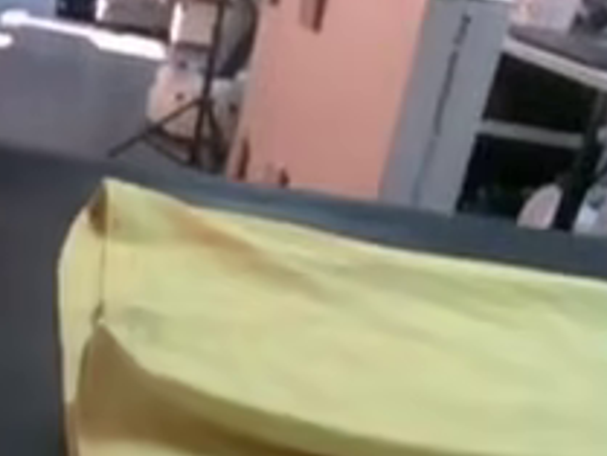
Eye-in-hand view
Question: Report the depth value at the point at (425, 45). Answer in millimeters. Digits only.
Answer: 1240

Question: Which object has the greater depth, the point at (268, 39) or the point at (245, 349)?
Answer: point at (268, 39)

Question: Tell which is farther away: the point at (596, 242) or the point at (10, 161).
Answer: point at (596, 242)

Question: Which has more distance from the camera: the point at (338, 312) or the point at (469, 97)?
Answer: point at (469, 97)

